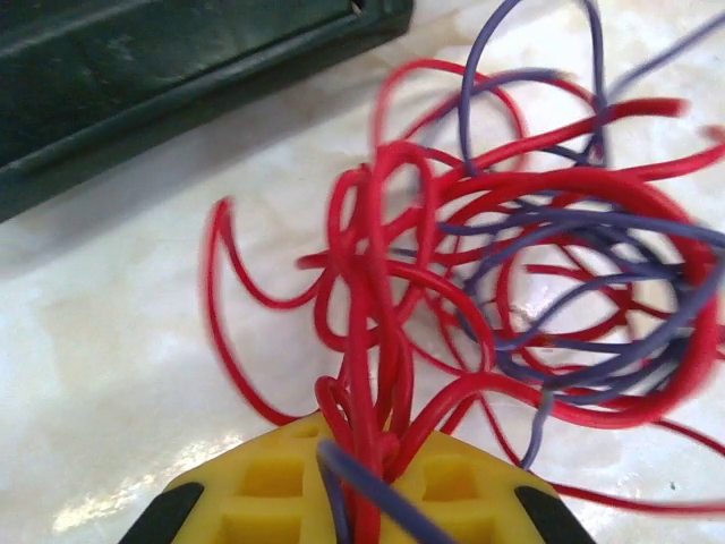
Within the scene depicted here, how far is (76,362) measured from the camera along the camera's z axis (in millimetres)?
106

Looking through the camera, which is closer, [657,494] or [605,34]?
[657,494]

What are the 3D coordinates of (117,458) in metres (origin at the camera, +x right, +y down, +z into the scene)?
(-0.055, 0.042, 0.102)

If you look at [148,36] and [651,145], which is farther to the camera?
[651,145]

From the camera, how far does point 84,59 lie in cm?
8.5

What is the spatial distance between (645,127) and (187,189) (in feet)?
0.484

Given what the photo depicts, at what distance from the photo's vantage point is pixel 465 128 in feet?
0.432

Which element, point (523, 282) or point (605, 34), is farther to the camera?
point (605, 34)

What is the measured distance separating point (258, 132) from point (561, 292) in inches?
3.89

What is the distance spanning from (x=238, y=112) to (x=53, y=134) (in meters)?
0.054

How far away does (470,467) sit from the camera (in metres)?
0.071

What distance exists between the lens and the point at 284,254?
0.120 metres

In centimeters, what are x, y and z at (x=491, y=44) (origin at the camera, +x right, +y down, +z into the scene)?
(4.6, -7.8, 14.9)

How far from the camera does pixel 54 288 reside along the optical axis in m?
0.110

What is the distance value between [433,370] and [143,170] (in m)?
0.095

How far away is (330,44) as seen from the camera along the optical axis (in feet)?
0.343

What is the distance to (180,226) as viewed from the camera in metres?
0.119

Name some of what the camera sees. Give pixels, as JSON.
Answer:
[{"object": "cables", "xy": [511, 262]}]
